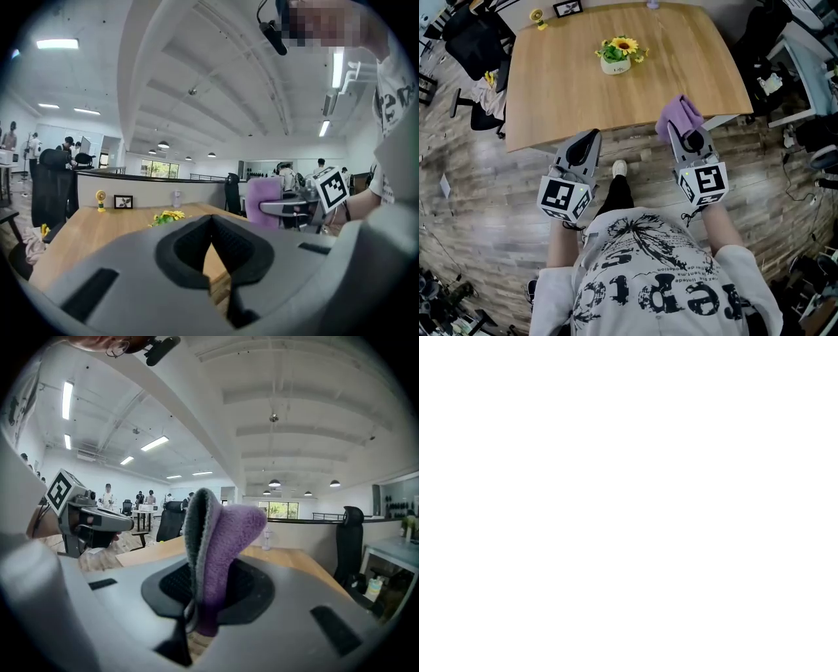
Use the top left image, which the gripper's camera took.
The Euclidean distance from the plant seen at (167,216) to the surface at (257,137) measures 6.0 meters.
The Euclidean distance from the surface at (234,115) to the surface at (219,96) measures 1.2 meters.
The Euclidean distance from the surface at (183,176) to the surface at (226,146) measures 3.1 meters.
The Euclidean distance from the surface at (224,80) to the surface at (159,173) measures 4.9 meters.
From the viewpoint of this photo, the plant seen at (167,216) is 0.4 meters away.
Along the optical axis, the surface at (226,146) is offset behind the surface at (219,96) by 3.1 meters.
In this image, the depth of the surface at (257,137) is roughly 5.3 meters.
